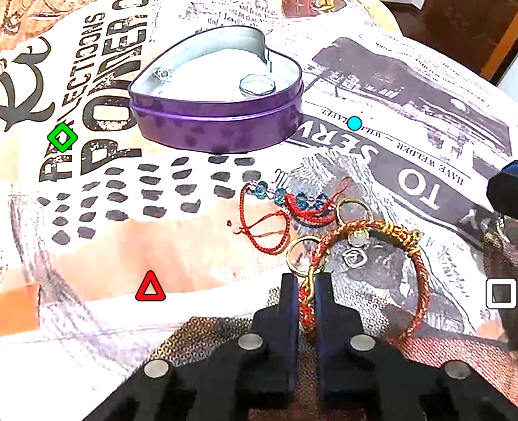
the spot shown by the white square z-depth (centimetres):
11.0
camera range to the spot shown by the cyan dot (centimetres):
17.6
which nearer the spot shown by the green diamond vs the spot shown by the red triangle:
spot shown by the red triangle
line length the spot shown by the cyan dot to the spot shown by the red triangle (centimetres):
14.5
